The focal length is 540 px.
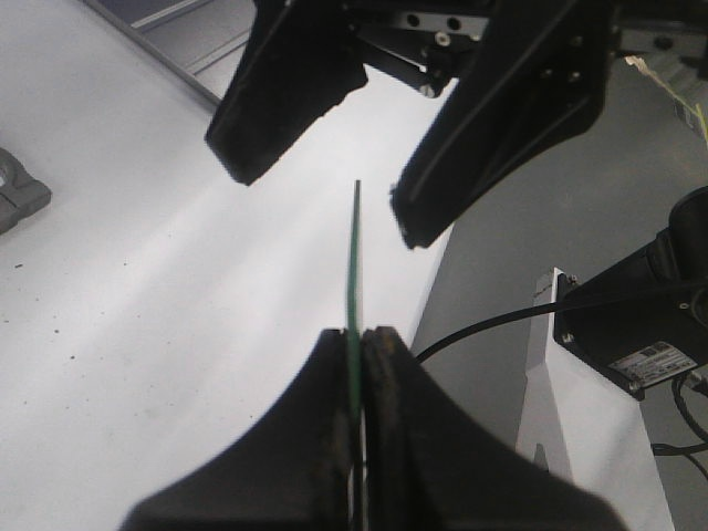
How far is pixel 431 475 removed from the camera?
0.204ft

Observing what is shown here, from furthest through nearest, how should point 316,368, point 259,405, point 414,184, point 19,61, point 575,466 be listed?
point 575,466
point 19,61
point 259,405
point 414,184
point 316,368

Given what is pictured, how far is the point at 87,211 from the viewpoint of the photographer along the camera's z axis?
28.8cm

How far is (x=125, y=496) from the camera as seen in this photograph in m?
0.226

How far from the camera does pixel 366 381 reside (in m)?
0.101

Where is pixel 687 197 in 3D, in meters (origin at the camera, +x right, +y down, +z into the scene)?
(0.244, -0.032, 0.402)

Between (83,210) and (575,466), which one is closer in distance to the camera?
(83,210)

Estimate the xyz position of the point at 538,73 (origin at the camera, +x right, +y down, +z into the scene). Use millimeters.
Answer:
(52, -48, 156)

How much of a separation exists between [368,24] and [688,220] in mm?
307

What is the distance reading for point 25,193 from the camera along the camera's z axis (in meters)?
0.263

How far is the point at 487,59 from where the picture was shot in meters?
0.131

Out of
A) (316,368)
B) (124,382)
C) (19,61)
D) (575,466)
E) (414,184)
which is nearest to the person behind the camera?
(316,368)

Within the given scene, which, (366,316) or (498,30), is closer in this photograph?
(498,30)

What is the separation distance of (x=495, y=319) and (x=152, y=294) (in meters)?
0.224

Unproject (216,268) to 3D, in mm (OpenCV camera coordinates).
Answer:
(-79, 16, 311)

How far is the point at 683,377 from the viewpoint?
1.412 ft

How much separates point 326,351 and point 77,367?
183 millimetres

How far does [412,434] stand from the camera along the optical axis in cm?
7.3

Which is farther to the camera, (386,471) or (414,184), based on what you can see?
(414,184)

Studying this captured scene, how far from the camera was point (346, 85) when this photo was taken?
19.5cm

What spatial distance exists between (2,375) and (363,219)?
0.798 ft

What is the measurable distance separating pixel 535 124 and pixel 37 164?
0.256 metres

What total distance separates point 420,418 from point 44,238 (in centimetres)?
25.0
